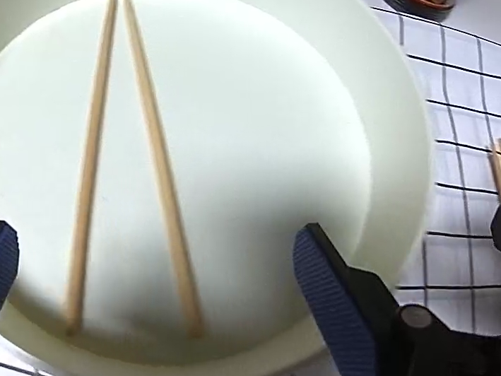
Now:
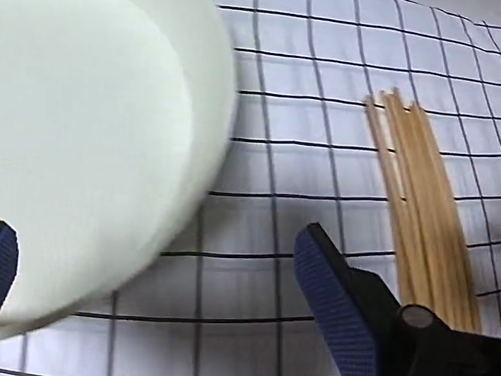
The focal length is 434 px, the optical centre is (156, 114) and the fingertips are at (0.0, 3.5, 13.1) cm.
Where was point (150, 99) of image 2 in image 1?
[331, 136]
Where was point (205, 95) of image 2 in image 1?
[390, 140]
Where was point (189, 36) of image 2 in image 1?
[369, 78]
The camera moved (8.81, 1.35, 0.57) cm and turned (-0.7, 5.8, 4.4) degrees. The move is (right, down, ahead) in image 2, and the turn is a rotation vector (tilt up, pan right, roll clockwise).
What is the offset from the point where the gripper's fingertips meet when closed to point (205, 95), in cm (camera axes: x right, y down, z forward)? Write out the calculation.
In image 1: (390, 140)
Lens distortion: too large to triangulate
Estimated depth ~ 24.1 cm
Right of the camera = (x - centre x) * depth / focal length = (205 - 156) * 24.1 / 434 = 2.7 cm
Down from the camera = (y - centre y) * depth / focal length = (95 - 114) * 24.1 / 434 = -1.1 cm
Offset = (right, down, depth) - fingertips = (2.7, -1.1, 24.1) - (0.0, 3.5, 13.1) = (2.7, -4.6, 11.0) cm
Between the fingers? no
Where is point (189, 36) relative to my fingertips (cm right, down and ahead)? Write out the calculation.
In image 1: (369, 78)
Lens distortion: too large to triangulate
Estimated depth ~ 26.1 cm
Right of the camera = (x - centre x) * depth / focal length = (189 - 156) * 26.1 / 434 = 2.0 cm
Down from the camera = (y - centre y) * depth / focal length = (36 - 114) * 26.1 / 434 = -4.7 cm
Offset = (right, down, depth) - fingertips = (2.0, -4.7, 26.1) - (0.0, 3.5, 13.1) = (2.0, -8.2, 13.0) cm
Between the fingers? no
